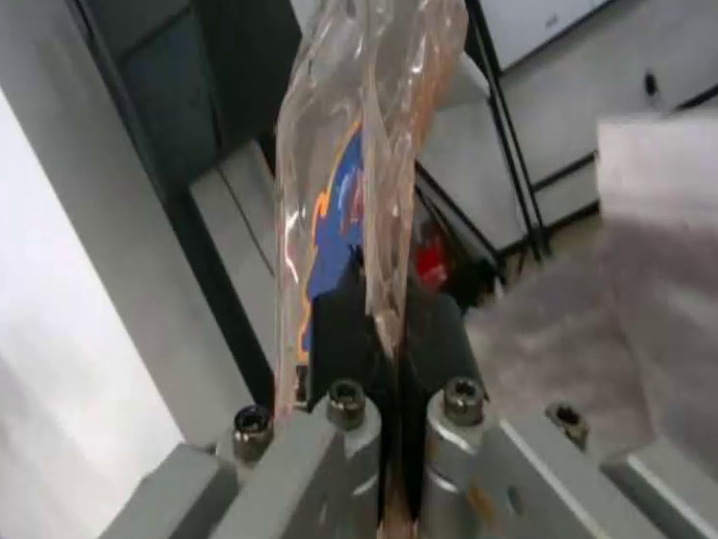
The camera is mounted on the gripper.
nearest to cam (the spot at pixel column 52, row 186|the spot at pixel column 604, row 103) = spot at pixel column 52, row 186
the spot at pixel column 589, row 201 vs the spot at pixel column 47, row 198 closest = spot at pixel column 47, row 198
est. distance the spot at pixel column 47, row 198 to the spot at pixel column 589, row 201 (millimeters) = 2915
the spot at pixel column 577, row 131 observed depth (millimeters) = 2871
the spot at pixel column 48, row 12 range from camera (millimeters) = 756
